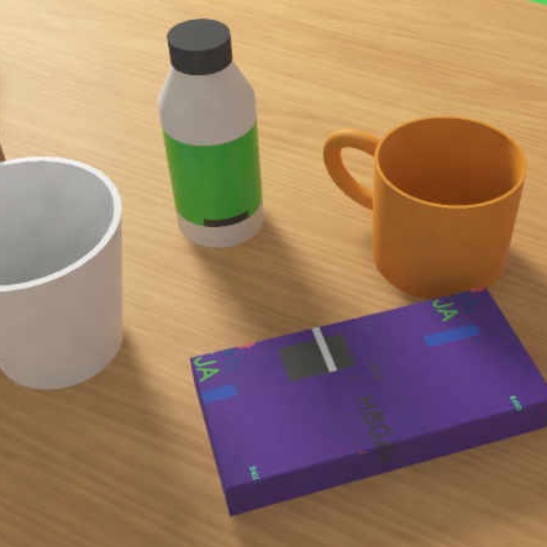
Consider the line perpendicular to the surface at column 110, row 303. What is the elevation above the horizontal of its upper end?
about 9 deg
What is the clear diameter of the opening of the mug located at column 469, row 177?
about 71 mm
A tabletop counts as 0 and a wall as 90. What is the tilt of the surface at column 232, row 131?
about 90 deg
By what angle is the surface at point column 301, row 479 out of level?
about 90 deg
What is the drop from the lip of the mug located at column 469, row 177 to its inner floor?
about 61 mm
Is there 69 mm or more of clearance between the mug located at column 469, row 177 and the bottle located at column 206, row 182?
no
